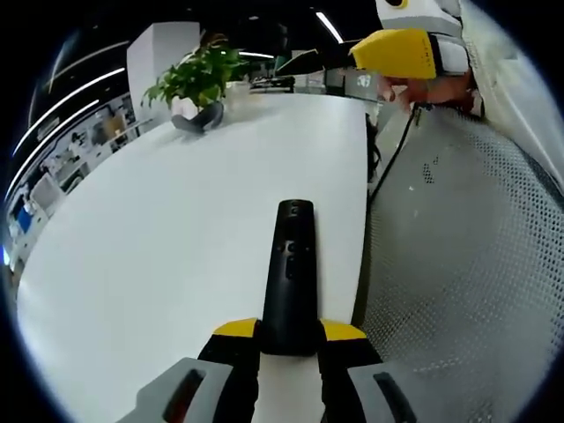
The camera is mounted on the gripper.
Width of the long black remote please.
3cm.
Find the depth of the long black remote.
10cm.
